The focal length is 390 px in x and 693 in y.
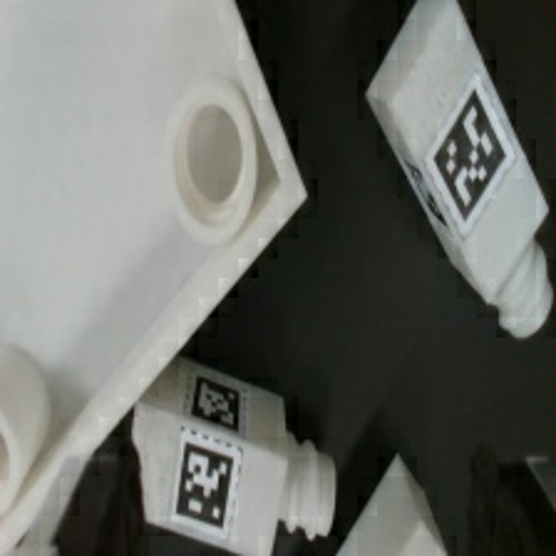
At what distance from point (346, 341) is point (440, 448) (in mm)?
62

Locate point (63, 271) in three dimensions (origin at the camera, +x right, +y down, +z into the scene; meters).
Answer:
(-0.094, 0.000, 0.170)

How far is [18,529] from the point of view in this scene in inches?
6.46

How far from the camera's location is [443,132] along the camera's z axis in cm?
14.4

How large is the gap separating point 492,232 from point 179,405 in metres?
0.13

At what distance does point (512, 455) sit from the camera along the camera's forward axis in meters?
0.21

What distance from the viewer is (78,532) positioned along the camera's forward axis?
0.07 meters

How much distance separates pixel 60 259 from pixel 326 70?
0.12 metres

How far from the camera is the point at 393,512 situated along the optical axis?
7.58 inches

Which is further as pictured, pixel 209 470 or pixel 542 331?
pixel 542 331

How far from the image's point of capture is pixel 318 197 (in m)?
0.17

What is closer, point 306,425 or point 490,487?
point 490,487

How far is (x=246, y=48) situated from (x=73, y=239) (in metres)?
0.09

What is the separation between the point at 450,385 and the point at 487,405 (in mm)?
22

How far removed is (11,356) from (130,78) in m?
0.09

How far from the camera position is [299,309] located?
7.24 inches

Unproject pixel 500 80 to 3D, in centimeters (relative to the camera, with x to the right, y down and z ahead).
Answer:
(9.5, -4.7, 17.2)

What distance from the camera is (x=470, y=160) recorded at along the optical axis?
0.480ft

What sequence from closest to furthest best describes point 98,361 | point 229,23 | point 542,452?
point 229,23
point 98,361
point 542,452

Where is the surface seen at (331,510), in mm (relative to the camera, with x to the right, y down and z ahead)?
(22, 60, 176)

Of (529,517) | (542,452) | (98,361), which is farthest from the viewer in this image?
(542,452)

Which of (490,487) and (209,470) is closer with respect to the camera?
(490,487)

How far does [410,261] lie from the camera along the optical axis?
7.24 inches
